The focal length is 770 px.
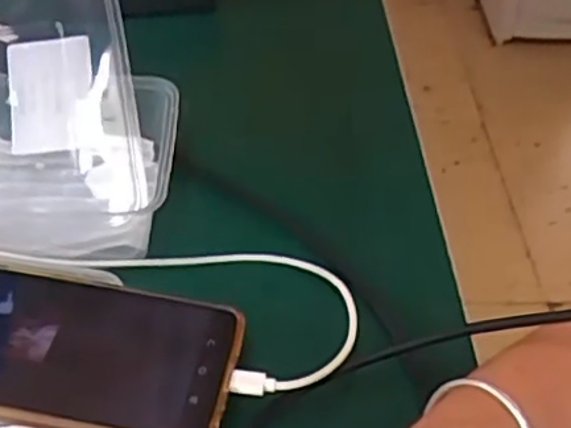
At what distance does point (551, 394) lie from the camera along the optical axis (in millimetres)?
339

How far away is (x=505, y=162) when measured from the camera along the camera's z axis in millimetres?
1650

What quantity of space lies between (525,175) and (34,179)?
1.33 m

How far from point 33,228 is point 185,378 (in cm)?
15.8

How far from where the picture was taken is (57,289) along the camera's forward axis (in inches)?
15.24

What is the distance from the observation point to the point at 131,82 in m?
0.48

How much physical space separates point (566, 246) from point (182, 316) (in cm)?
124.9

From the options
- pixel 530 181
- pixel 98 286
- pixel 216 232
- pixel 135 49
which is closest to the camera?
pixel 98 286

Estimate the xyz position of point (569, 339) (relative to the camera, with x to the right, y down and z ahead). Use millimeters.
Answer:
(130, 57, 353)

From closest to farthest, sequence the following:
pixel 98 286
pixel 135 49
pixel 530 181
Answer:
pixel 98 286 → pixel 135 49 → pixel 530 181

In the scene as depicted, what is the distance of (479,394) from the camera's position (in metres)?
0.34

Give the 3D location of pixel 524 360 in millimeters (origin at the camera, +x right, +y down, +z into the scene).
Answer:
(108, 66, 349)

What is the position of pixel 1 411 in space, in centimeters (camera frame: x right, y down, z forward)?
(-12.5, 8.7, 34.2)

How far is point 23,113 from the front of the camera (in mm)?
469

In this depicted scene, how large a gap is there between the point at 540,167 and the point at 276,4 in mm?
1132

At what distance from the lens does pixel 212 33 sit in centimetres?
68.7

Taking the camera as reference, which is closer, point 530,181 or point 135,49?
point 135,49

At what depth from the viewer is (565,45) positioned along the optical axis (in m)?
2.04

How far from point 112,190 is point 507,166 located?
130.2 centimetres

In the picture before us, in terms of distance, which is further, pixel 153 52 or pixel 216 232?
pixel 153 52

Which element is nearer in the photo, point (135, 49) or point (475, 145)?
point (135, 49)

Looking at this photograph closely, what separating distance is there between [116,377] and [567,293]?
3.887 ft

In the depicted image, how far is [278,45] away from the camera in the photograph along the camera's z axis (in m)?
0.71
